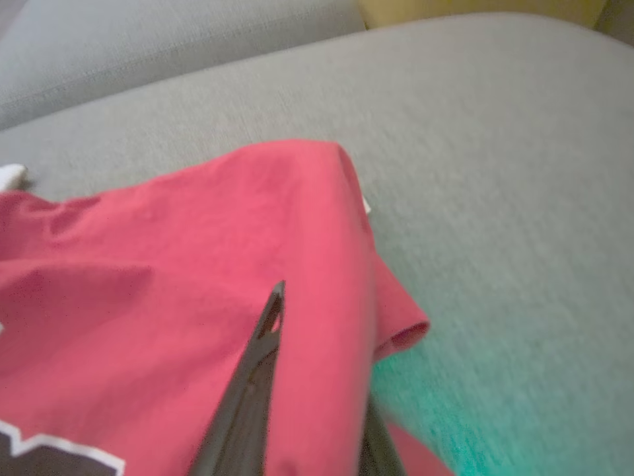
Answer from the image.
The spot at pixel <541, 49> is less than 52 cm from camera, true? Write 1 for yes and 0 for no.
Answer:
1
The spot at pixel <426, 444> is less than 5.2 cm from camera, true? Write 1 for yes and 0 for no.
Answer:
0
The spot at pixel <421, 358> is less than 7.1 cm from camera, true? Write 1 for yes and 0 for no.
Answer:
0
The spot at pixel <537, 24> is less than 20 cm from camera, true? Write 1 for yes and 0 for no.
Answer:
0
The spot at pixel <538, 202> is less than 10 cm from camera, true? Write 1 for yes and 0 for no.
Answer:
0
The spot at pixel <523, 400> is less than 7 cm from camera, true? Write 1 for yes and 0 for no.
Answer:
0
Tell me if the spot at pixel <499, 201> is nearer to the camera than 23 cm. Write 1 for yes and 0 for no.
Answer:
1
